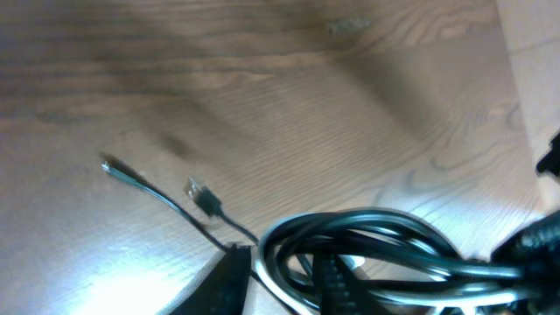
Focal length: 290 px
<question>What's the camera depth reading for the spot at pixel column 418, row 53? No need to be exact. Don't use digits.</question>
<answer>eighteen inches</answer>
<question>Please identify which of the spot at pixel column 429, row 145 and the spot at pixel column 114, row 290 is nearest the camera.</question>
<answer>the spot at pixel column 114, row 290</answer>
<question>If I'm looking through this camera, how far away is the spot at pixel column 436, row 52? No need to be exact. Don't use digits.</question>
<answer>nineteen inches</answer>
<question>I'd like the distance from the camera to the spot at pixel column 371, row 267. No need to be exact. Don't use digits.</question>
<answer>fourteen inches</answer>
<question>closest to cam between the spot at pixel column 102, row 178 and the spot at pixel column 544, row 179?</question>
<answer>the spot at pixel column 102, row 178</answer>
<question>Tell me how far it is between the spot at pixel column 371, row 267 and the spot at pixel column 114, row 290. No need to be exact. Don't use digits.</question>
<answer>eleven inches</answer>
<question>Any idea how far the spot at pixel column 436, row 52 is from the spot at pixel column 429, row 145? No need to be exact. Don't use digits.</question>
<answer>seven inches</answer>
